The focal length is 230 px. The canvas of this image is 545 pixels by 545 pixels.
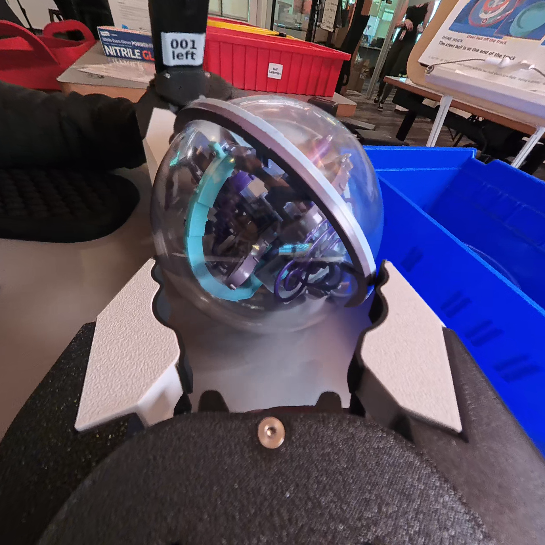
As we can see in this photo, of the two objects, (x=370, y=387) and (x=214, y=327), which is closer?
(x=370, y=387)

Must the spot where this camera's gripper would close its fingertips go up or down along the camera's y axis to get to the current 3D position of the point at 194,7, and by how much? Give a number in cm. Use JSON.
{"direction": "up", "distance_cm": 20.1}

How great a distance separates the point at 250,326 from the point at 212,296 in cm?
2.9

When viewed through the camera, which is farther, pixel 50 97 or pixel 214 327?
pixel 50 97

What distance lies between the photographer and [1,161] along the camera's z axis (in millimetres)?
278

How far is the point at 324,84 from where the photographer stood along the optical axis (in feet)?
2.26

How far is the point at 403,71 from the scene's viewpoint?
13.777 ft

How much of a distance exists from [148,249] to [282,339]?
17.5 cm

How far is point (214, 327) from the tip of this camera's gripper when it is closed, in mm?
93

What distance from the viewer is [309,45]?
2.551ft

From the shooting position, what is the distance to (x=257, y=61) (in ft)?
1.96

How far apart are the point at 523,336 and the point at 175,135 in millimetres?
237

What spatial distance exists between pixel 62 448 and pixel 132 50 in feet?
3.43

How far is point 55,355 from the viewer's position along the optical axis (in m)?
0.17

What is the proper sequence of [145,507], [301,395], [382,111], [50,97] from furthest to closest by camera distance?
[382,111], [50,97], [301,395], [145,507]

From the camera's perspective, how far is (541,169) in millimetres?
2338

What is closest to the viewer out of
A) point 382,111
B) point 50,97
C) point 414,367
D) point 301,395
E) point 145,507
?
point 145,507

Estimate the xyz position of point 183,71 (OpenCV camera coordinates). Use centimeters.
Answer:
(-8.9, -20.1, 22.9)

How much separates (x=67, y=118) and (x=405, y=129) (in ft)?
8.33

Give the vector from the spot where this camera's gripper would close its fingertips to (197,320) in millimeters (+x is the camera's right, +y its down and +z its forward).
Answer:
(-66, 57, 49)

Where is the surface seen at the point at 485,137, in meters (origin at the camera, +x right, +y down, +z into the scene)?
(1.214, -0.768, 1.303)

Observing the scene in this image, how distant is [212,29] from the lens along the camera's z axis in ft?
2.28

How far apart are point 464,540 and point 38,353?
241mm

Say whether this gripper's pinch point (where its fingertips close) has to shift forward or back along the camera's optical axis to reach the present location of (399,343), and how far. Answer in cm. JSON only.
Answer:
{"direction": "back", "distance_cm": 7.8}

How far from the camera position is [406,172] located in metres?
0.30

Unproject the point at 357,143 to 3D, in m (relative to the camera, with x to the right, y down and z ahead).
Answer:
(0.046, -0.070, 0.123)

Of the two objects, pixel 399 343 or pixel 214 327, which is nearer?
pixel 399 343
